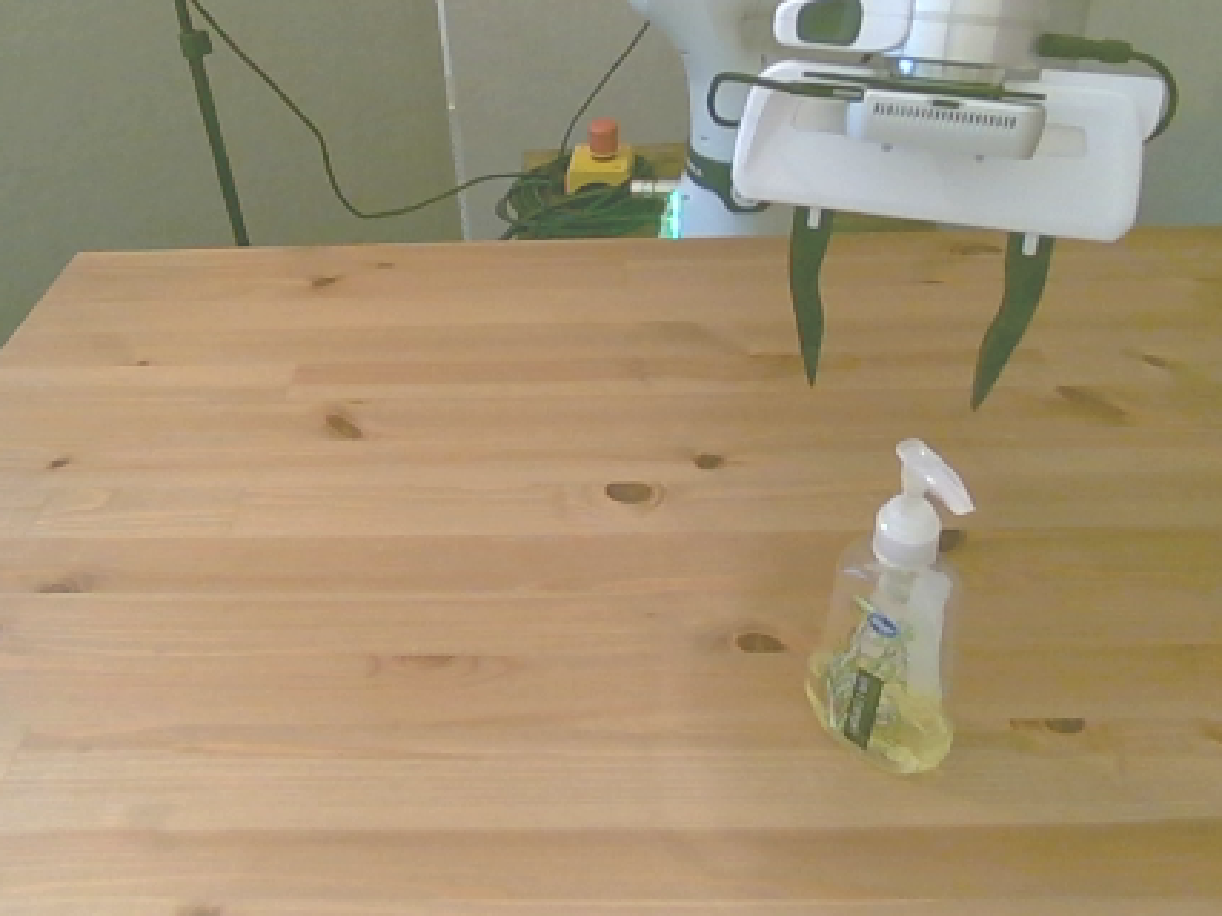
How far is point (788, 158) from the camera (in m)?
0.573
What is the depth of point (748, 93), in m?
0.565
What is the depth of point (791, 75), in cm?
55.4
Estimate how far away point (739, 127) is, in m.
0.573
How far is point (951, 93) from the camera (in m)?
0.531
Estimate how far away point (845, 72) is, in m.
0.545
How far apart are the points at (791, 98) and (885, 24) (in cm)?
6.0
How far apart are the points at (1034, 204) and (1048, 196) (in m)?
0.007
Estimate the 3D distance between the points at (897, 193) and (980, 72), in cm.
6.9
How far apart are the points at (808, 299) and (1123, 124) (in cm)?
17.1
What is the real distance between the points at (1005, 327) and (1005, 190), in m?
0.072
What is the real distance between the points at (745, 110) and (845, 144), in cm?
5.3
